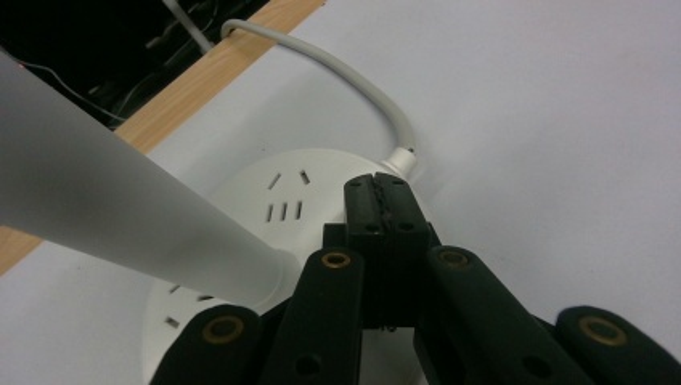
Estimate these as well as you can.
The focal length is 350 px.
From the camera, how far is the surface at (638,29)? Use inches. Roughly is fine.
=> 6 inches.
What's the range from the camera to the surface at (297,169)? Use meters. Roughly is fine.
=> 0.14 meters.
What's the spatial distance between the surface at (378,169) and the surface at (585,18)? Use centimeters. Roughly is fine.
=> 13 centimeters.
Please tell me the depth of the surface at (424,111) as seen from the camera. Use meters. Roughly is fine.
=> 0.17 meters.
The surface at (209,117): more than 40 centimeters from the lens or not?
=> No.
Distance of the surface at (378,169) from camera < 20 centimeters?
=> Yes.
